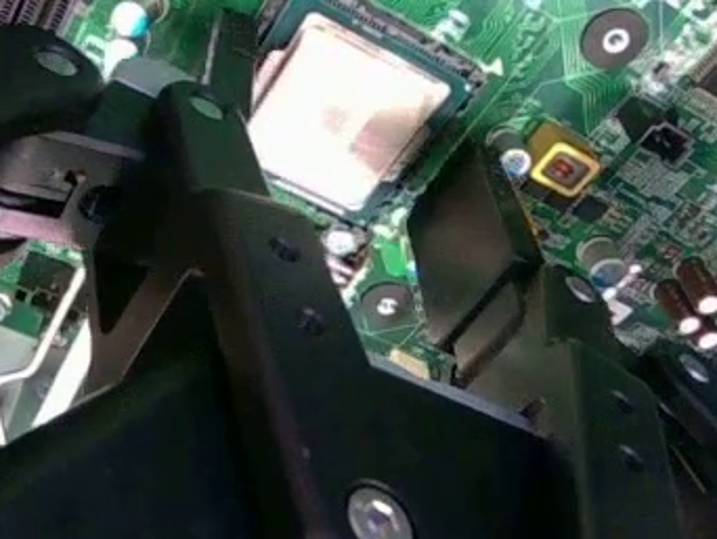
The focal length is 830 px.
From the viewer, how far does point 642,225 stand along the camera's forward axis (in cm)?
18.1

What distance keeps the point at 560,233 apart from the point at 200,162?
0.341ft

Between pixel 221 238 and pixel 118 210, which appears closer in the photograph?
pixel 221 238

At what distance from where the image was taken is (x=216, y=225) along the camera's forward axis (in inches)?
3.39

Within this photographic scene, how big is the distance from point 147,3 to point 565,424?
9.8 centimetres

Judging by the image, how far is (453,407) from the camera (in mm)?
91

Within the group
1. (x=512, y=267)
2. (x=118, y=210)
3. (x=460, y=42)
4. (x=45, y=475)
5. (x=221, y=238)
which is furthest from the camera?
(x=460, y=42)

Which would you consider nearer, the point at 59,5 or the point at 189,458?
the point at 189,458

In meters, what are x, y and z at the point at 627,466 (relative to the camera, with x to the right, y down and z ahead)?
(0.027, 0.020, 0.090)

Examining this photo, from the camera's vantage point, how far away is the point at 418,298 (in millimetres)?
190

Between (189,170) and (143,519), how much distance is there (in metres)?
0.045

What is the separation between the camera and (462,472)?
8.4 centimetres

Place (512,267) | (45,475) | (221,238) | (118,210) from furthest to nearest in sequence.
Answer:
(512,267), (118,210), (221,238), (45,475)

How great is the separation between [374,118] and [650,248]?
72mm

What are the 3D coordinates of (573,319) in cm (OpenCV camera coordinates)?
(2.9, 0.7, 11.9)

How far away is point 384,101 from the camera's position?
0.150m

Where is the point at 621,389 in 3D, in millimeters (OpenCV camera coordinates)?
(30, 13, 100)

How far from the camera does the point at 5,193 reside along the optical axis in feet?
0.324

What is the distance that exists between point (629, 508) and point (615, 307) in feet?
0.389

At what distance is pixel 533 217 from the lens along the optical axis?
0.178m

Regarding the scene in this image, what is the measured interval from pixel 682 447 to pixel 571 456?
38mm

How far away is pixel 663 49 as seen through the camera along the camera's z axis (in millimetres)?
154
